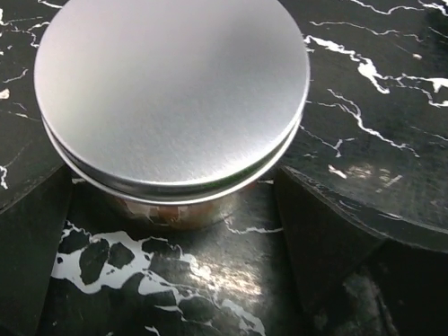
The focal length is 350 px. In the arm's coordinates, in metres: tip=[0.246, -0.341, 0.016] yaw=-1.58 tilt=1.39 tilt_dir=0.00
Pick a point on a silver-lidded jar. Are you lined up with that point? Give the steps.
Silver-lidded jar: at (172, 68)
Spot straight below the gripper: (174, 176)
Offset right in the image ≈ 0.002 m
Offset up in the image ≈ 0.007 m
Image right, in the arm's axes = (cos(yaw), sin(yaw)) = (cos(-1.58), sin(-1.58)) = (-0.009, -1.000)
Image up, in the arm's axes = (-sin(yaw), cos(yaw)) = (1.000, -0.009)
Move = offset right × image right + offset up × image up = 0.002 × (-0.009, -1.000) + 0.007 × (1.000, -0.009) = (0.007, -0.002) m
New position = tip + move = (0.246, -0.341) + (0.007, -0.002) = (0.253, -0.343) m
Distance to move = √(0.007² + (-0.002)²) = 0.007 m
Lined up (within 0.02 m)? 0.007 < 0.02, so yes
